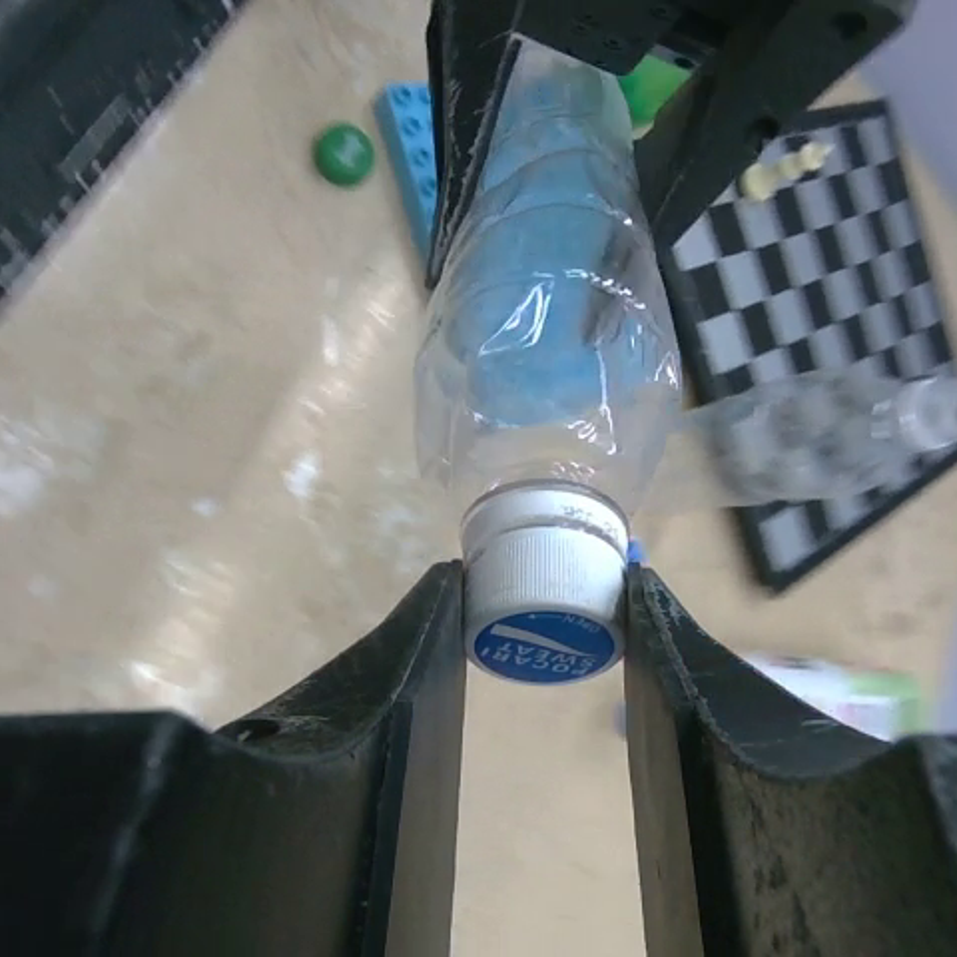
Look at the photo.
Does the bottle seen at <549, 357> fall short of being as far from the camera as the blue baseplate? yes
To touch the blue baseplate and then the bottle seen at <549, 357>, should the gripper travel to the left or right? right
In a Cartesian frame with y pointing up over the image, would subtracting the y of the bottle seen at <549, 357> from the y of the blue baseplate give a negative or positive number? positive
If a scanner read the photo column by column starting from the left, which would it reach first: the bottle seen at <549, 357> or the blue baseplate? the blue baseplate
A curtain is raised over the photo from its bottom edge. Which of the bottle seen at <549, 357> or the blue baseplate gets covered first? the bottle
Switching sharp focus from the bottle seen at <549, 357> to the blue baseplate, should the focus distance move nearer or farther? farther
